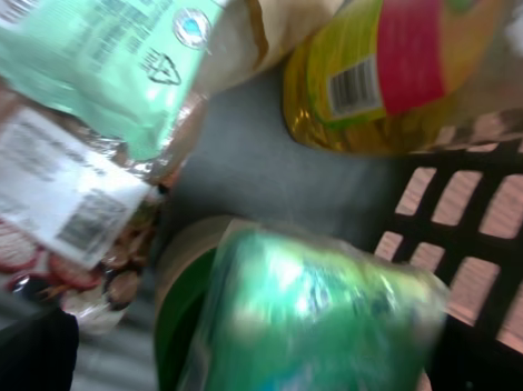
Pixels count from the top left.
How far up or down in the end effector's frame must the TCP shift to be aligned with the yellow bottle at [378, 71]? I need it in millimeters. 59 up
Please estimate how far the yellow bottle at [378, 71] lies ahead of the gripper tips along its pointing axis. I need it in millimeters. 46
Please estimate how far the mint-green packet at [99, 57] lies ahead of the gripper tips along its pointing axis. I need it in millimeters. 44
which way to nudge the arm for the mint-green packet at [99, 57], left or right left
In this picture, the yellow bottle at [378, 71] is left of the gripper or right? right
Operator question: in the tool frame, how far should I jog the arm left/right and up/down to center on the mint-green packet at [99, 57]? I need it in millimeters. 42 left, then 64 up
